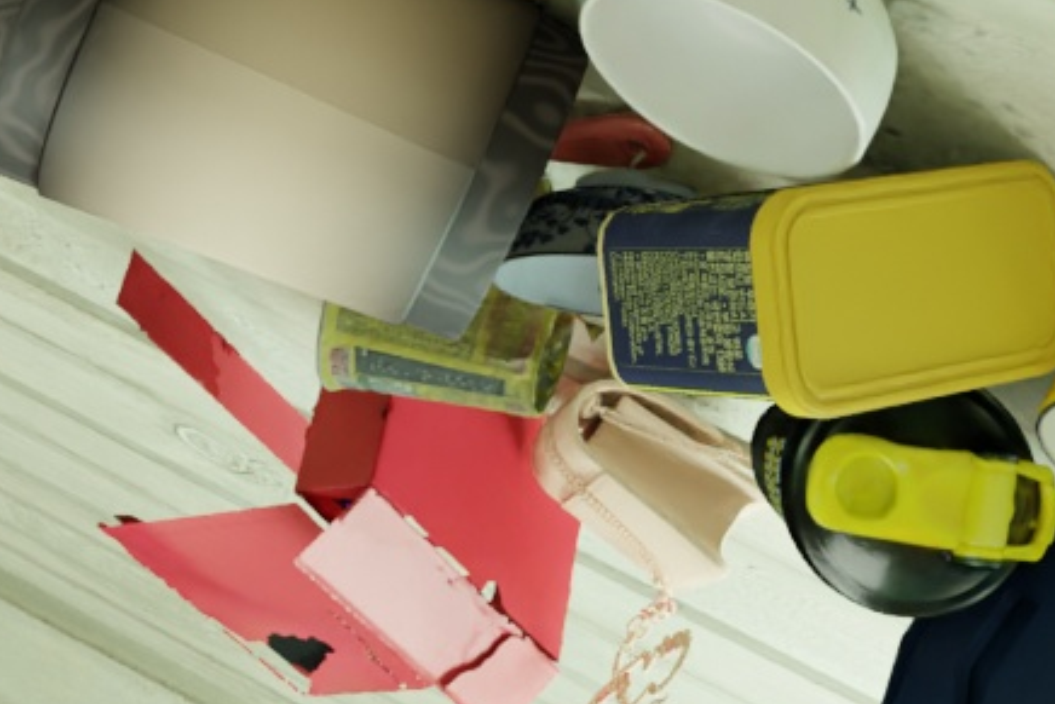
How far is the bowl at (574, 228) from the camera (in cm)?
92.5
